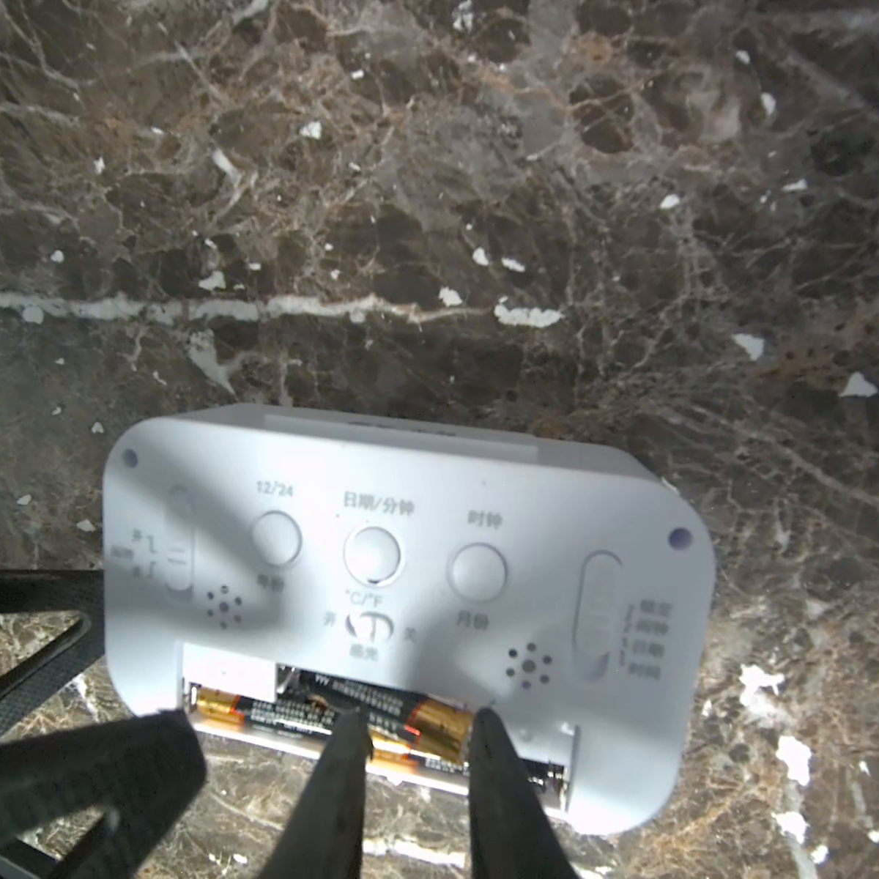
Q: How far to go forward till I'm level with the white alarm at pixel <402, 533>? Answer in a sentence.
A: The along-axis distance from the fingertips to the white alarm at pixel <402, 533> works out to 2.5cm.
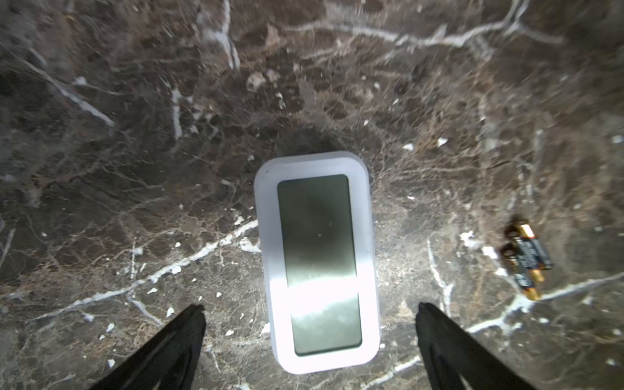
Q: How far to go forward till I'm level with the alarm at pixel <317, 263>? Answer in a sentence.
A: The along-axis distance from the fingertips to the alarm at pixel <317, 263> works out to 4.4cm.
